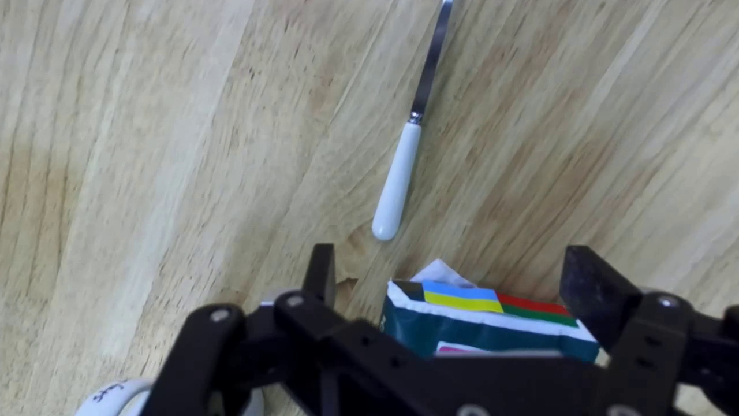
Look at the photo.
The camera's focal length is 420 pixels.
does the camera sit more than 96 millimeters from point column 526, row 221 Yes
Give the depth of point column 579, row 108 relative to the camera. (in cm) 19.9 centimeters
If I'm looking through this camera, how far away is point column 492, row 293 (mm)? 227 millimeters
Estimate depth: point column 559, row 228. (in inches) 8.7 inches
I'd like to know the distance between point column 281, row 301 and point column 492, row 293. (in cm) 14.5 centimeters
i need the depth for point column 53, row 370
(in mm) 268 millimeters
